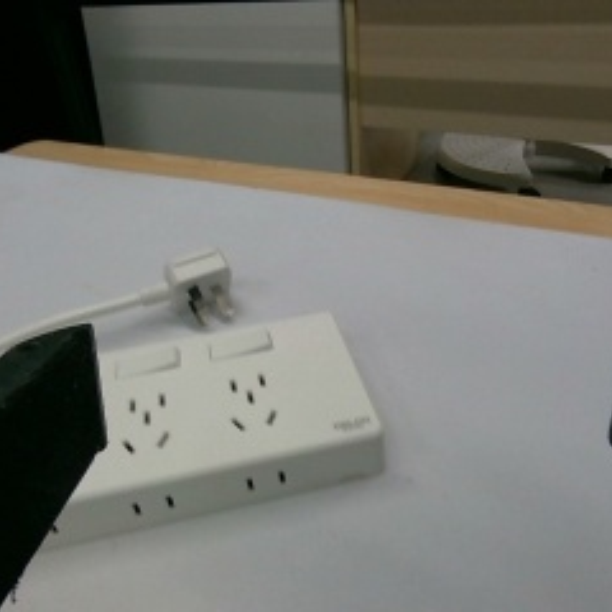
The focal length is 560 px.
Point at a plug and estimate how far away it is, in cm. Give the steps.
Pixel: (197, 274)
Endpoints: (193, 256), (208, 323)
Apparent size = sqrt((208 - 193)**2 + (323 - 256)**2) = 69 px
Actual size ~ 4.0 cm
Distance = focal length * actual size / apparent size = 560 * 4.0 / 69 = 32.5 cm
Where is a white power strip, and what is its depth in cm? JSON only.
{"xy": [243, 422], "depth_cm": 22.4}
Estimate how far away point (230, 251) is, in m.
0.391
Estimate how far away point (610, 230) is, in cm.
40.5
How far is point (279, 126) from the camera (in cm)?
153.1
